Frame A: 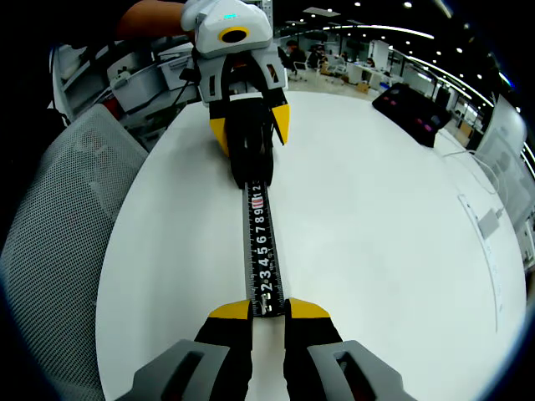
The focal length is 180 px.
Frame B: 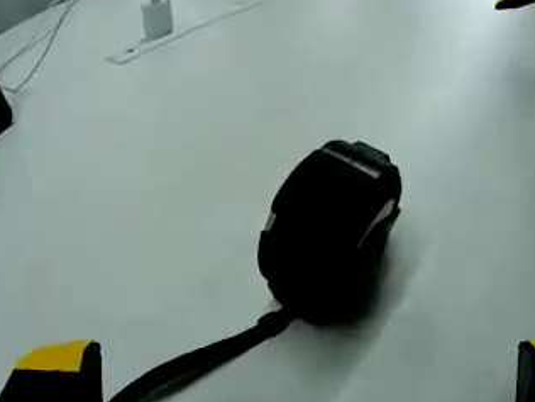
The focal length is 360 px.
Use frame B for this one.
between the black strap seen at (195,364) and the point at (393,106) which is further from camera the point at (393,106)
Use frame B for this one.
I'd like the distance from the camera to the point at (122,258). 9.2 in
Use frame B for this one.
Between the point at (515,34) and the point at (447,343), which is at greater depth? the point at (515,34)
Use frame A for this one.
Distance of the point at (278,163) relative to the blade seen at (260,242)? 4.8 in
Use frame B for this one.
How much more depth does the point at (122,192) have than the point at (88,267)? 1.8 in
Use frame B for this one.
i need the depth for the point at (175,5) 24.0 in
